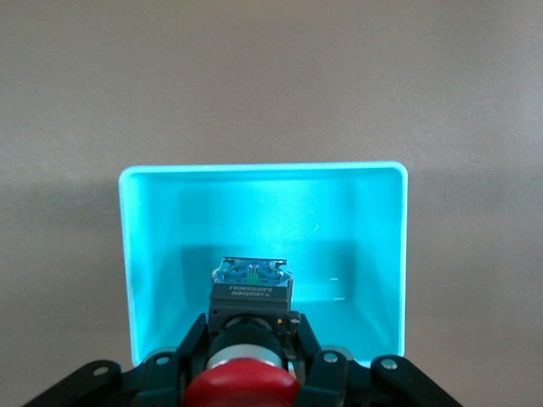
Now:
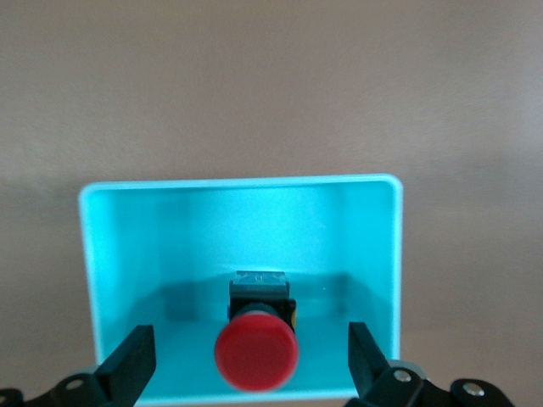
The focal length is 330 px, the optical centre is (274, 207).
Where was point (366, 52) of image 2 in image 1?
[375, 54]
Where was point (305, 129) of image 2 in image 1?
[319, 125]
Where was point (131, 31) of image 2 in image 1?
[161, 34]
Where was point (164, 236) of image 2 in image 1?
[186, 223]
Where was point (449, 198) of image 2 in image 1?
[452, 191]
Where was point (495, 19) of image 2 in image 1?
[495, 26]
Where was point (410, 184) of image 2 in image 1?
[416, 177]
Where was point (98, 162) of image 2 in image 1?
[127, 153]
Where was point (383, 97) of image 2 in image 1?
[391, 97]
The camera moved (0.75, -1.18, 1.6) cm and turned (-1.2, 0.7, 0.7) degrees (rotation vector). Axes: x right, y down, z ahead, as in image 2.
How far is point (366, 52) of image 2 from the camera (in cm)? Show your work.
Match in image 1: (375, 54)
Lens distortion: small
Corrected for the turn = (375, 54) rotated by (1.2, -0.7, -0.7) degrees = (370, 45)
Shift in y = 45 - 52 = -7 px, too small to triangulate
Estimated depth: about 20.7 cm
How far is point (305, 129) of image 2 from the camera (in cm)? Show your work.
Match in image 1: (319, 125)
Lens distortion: small
Corrected for the turn = (319, 125) rotated by (1.2, -0.7, -0.7) degrees = (314, 117)
Shift in y = 117 - 129 = -12 px
Pixels from centre = 117 - 207 = -90 px
Depth = (focal length * move down - pixels from centre * move ahead) / shift = (330 * (-1.18) - (-90) * 1.6) / (-12) = (-389.4 - (-144)) / (-12) = -245.4 / (-12) = 20.4 cm
